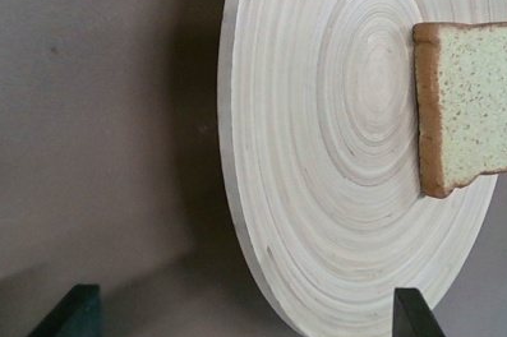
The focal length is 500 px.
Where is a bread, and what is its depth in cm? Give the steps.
Location: (487, 78)
Edge pixels: (483, 24), (491, 173)
Span in pixels = √((491 - 483)² + (173 - 24)²) = 149 px
Physical span ≈ 10.5 cm
Distance = focal length · physical span / span in pixels = 500 · 10.5 / 149 = 35.2 cm
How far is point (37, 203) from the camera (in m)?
0.164
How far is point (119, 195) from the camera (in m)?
0.187
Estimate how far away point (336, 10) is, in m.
0.260
